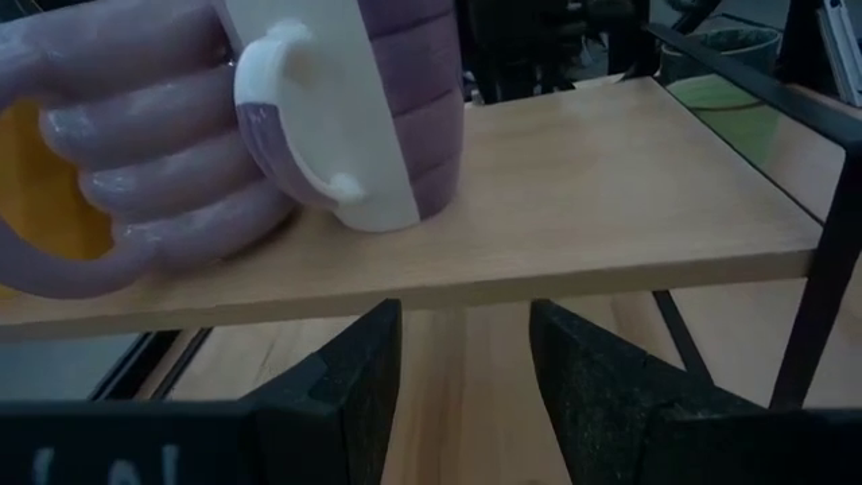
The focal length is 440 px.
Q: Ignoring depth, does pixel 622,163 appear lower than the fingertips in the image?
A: No.
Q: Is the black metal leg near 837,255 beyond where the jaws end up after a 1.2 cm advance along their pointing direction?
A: yes
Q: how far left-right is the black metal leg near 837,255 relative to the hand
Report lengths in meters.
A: My estimate is 0.110 m right.
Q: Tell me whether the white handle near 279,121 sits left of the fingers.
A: yes
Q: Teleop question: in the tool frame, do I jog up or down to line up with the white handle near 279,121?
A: Move the gripper up.
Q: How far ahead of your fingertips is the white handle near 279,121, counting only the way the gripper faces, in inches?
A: Around 1.1 in to go.
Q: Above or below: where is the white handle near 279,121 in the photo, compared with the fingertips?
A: In the photo, the white handle near 279,121 is above the fingertips.
